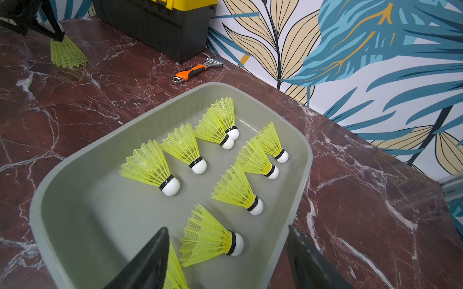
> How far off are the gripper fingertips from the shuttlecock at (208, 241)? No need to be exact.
0.11m
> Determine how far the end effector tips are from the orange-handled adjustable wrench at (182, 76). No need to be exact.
0.41m
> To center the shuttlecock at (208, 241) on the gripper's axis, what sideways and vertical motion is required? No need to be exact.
left by 0.02m; down by 0.09m
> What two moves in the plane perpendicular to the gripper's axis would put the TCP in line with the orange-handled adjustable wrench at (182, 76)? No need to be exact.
left by 0.12m; up by 0.04m
